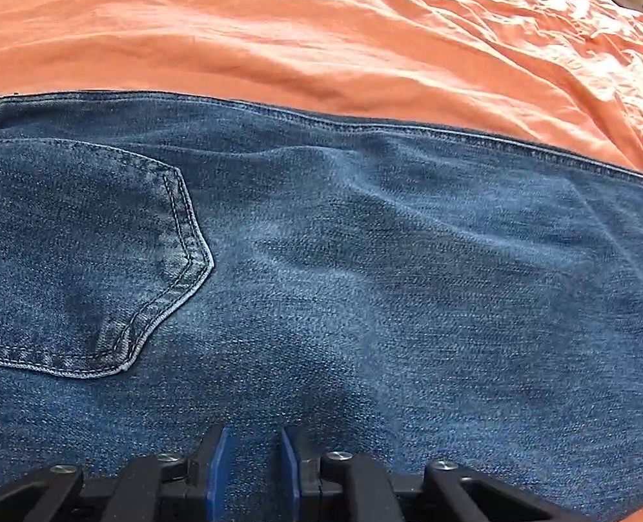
1. Point 514,406 and point 331,30: which one is nearer to the camera?
point 514,406
2. Please tell me the depth of point 77,32 as seen from the camera. I need it in centimeters.
37.1
3. How far does point 331,30 sit from point 414,248 (centimeters)?
27.8
4. Where along the depth axis is point 582,379, counting from the camera (centimeters)?
20.9
